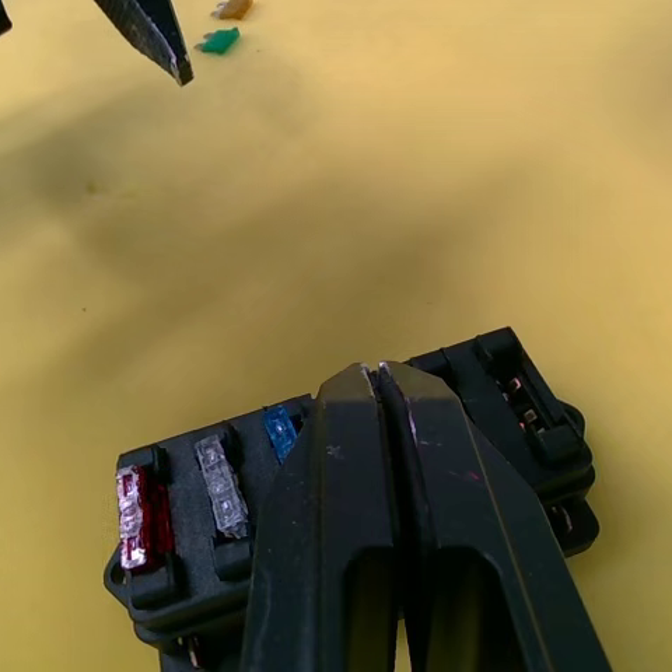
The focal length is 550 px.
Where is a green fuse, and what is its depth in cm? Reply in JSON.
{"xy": [219, 41], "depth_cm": 26.4}
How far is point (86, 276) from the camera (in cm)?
18.8
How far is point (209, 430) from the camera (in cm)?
11.8
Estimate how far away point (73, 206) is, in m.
0.211
